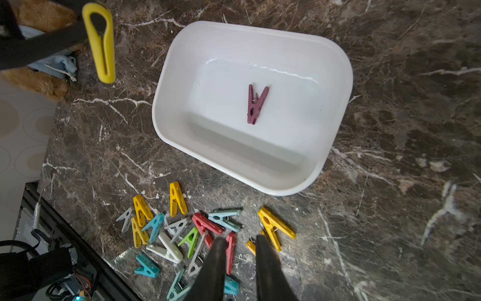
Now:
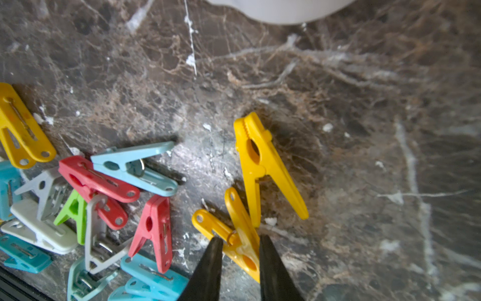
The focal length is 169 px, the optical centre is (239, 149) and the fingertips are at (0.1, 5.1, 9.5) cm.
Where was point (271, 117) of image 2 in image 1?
[277, 203]
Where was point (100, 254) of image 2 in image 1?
[197, 263]
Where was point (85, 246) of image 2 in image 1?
[193, 257]
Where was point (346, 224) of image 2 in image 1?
[309, 250]
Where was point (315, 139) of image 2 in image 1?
[293, 213]
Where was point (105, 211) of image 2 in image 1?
[207, 239]
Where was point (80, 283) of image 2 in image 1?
[176, 285]
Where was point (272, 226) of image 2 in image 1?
[279, 250]
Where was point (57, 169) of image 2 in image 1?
[191, 218]
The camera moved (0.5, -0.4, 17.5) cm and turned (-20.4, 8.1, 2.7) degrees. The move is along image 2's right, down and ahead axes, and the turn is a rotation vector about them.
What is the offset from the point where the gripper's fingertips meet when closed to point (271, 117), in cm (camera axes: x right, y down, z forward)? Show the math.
Same point in image 1: (277, 203)
Lens distortion: small, but non-square pixels can throw off triangulation
Depth by eye ≈ 8.4 cm
Right of the camera = (x - centre x) × depth / focal length = (271 - 239) × 8.4 / 169 = 1.6 cm
Down from the camera = (y - centre y) × depth / focal length = (117 - 149) × 8.4 / 169 = -1.6 cm
From the fingertips = (right, down, depth) - fingertips = (1.6, -1.6, 8.4) - (0.1, 5.1, 9.5) = (1.5, -6.7, -1.1) cm
Between the fingers? no
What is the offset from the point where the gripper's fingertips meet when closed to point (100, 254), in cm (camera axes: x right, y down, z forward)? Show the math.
Same point in image 1: (197, 263)
Lens distortion: small
Without the rotation = (197, 263) rotated by (20.4, -8.1, -2.7) degrees = (183, 195)
Disparity in x = 183 - 100 = 83 px
Pixels from centre = 183 - 239 = -56 px
Depth = (focal length × move right - pixels from centre × move ahead) / disparity = (169 × 0.5 - (-56) × 17.5) / 83 = (84.5 - (-980)) / 83 = 1064.5 / 83 = 12.8 cm
Right of the camera ≈ -10.7 cm
Down from the camera ≈ 7.5 cm
From the fingertips = (right, down, depth) - fingertips = (-10.7, 7.5, 12.8) - (0.1, 5.1, 9.5) = (-10.8, 2.4, 3.3) cm
Between the fingers? no
